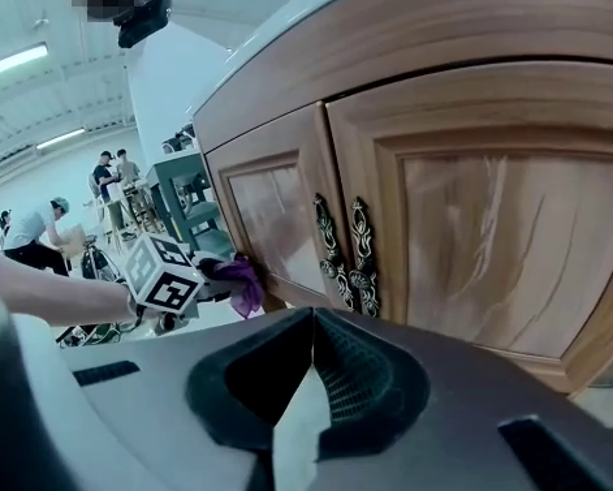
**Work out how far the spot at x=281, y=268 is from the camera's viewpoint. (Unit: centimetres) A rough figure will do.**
~32 cm

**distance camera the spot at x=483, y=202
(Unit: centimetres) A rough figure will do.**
~10 cm

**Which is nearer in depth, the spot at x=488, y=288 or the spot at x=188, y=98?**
the spot at x=488, y=288

